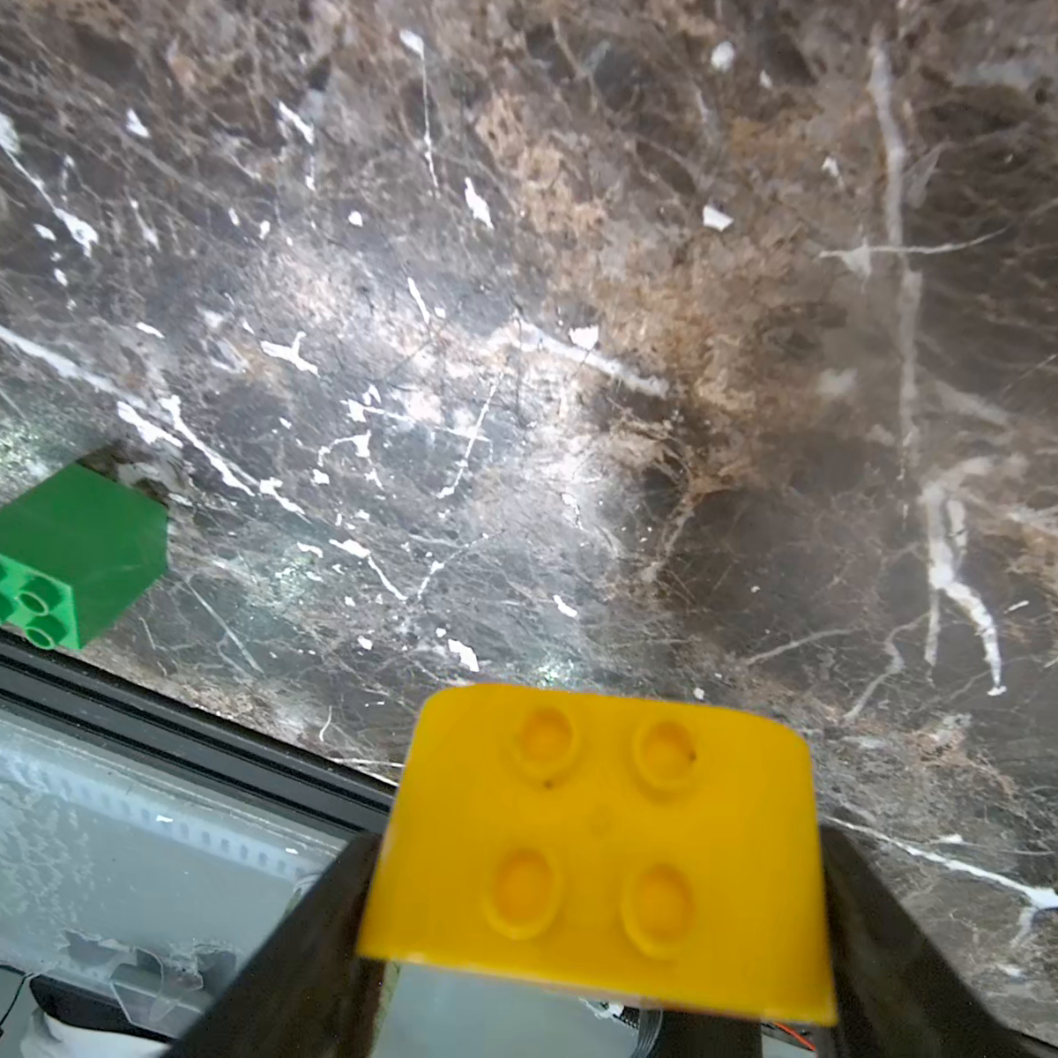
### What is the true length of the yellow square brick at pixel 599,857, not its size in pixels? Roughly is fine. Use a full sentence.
The true length of the yellow square brick at pixel 599,857, not its pixel size, is 6 centimeters.

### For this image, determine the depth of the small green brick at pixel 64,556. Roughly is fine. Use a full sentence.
The camera is separated from the small green brick at pixel 64,556 by 17 centimeters.

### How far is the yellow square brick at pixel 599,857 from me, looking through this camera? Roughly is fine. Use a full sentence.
The depth of the yellow square brick at pixel 599,857 is 7 centimeters.

